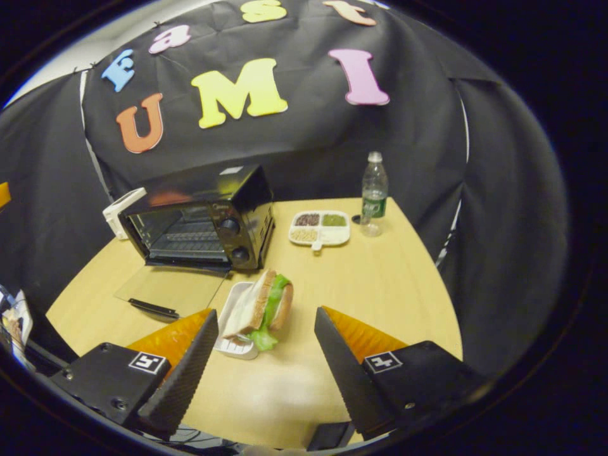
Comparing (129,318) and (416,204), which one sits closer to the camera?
(129,318)

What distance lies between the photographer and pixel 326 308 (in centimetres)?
14.1

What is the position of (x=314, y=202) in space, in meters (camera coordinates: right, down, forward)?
(0.039, -0.103, 0.722)

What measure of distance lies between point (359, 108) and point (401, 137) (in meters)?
0.191

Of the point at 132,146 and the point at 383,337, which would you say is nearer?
the point at 383,337

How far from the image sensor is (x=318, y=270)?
0.421 m

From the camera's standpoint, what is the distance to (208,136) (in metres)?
0.644

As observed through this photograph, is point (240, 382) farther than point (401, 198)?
No

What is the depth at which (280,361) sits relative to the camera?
239 millimetres

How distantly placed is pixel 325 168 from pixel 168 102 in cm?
73.3

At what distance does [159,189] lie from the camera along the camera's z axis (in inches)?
17.41

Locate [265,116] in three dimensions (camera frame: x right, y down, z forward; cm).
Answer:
(-11.5, -44.9, 61.0)

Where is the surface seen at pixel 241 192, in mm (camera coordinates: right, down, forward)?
(-111, -75, 351)

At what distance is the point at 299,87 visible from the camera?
544mm

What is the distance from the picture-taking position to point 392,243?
475 mm

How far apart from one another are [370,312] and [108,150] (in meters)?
1.332

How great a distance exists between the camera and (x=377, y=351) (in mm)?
83

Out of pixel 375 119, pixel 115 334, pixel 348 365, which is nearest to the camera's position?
pixel 348 365

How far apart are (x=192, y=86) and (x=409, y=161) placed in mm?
907

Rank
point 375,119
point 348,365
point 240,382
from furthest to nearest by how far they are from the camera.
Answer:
point 375,119
point 240,382
point 348,365

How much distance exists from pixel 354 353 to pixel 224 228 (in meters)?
0.306

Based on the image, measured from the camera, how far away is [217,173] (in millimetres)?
464

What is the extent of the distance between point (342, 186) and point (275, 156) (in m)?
0.273
